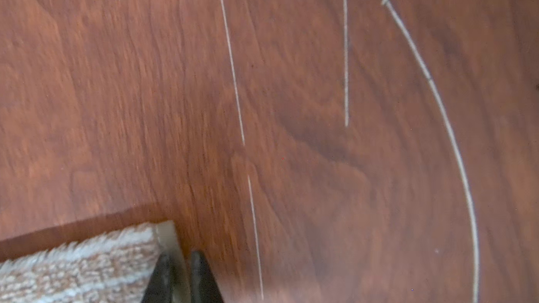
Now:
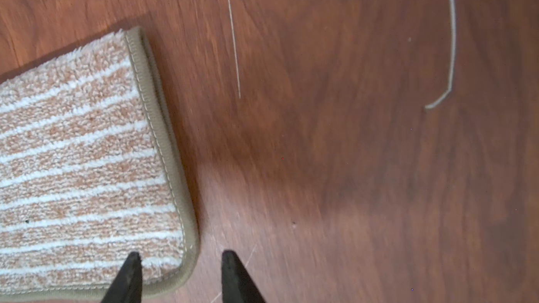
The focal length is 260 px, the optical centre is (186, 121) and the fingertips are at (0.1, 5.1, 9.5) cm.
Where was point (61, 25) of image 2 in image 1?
[34, 197]
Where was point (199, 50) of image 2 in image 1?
[215, 243]
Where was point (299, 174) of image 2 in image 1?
out of view
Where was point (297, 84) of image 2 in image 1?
[327, 289]
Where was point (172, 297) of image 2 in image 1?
out of view
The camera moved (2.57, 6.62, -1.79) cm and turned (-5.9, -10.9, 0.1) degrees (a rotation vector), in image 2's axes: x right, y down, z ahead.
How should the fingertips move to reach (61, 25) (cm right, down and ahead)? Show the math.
Match in image 1: (34, 197)
Lens distortion: small, but non-square pixels can throw off triangulation
Depth by eye ≈ 14.0 cm
Right of the camera ≈ -6.7 cm
Down from the camera ≈ -4.8 cm
Offset = (right, down, depth) − fingertips = (-6.7, -4.8, 14.0) − (0.1, 5.1, 9.5) = (-6.8, -9.9, 4.5) cm
Between the fingers? no
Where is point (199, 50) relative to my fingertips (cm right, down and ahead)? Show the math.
Match in image 1: (215, 243)
Lens distortion: small
Corrected for the turn = (215, 243) rotated by (5.9, 10.9, -0.1) degrees = (265, 216)
Shift in y = 216 − 50 = 166 px
Pixels from centre = 216 − 121 = 95 px
Depth = (focal length × move down − pixels from centre × move ahead) / shift = (260 × 6.62 − 95 × (-1.79)) / 166 = (1721.2 − (-170.05)) / 166 = 1891.25 / 166 = 11.4 cm
Right of the camera ≈ 0.6 cm
Down from the camera ≈ -2.9 cm
Offset = (right, down, depth) − fingertips = (0.6, -2.9, 11.4) − (0.1, 5.1, 9.5) = (0.5, -8.0, 1.9) cm
Between the fingers? no
